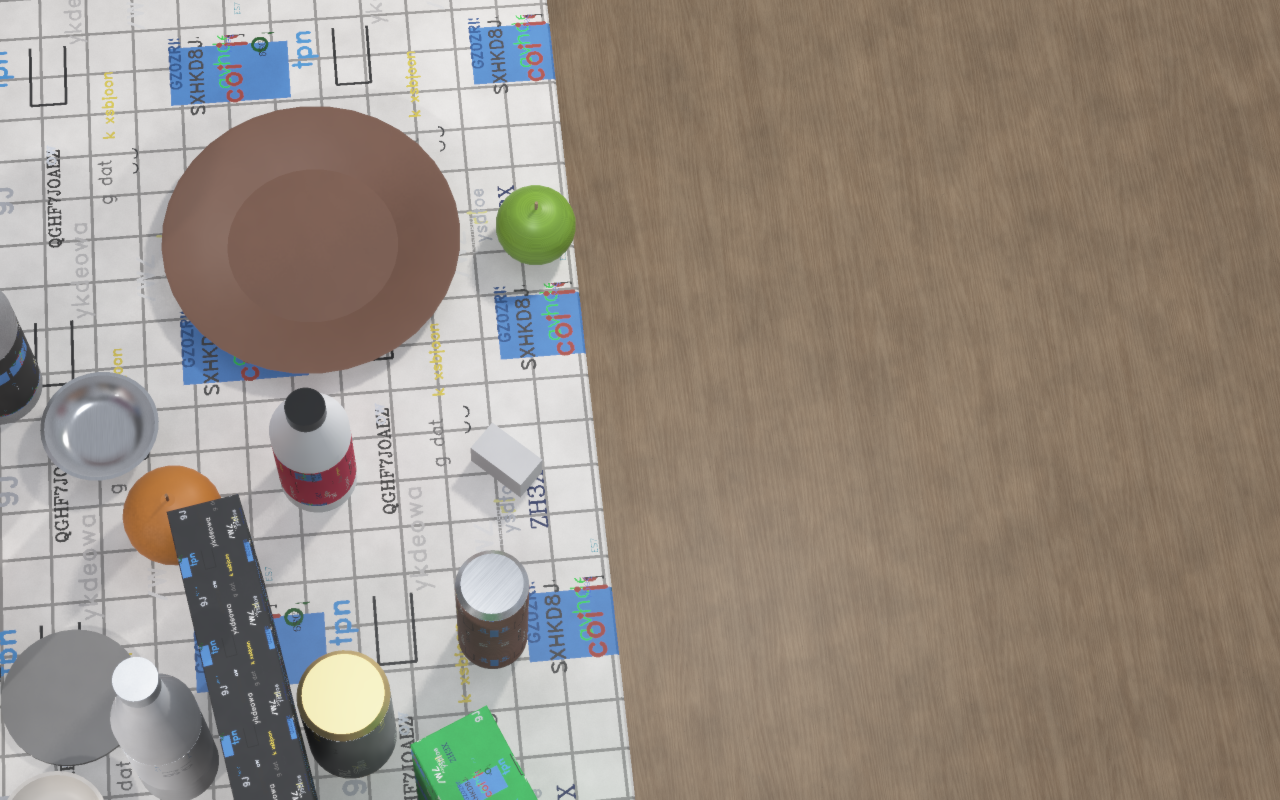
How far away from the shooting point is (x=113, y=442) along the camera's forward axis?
6.204ft

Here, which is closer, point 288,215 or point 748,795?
point 288,215

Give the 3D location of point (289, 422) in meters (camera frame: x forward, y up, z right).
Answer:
(1.760, -0.016, -0.255)

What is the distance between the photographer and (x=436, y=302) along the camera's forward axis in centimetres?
193.4

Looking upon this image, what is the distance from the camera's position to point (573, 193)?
9.944ft

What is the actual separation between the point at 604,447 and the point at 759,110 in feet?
1.652

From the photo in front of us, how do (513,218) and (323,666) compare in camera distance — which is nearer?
(323,666)

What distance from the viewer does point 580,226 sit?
9.889ft

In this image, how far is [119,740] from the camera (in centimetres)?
166.4

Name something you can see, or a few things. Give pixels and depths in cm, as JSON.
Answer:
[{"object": "coaster", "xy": [63, 697], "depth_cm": 181.3}, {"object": "can", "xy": [492, 609], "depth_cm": 172.1}]

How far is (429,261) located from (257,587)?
1.303 ft

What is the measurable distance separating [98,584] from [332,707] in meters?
0.260

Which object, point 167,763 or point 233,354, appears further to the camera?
point 233,354

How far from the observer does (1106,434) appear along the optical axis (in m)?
2.946

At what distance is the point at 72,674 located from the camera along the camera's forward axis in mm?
1820

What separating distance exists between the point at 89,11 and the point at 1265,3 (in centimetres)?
173.8

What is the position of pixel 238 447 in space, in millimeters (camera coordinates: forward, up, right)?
(1899, -37, -315)

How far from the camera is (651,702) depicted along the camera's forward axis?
9.154ft
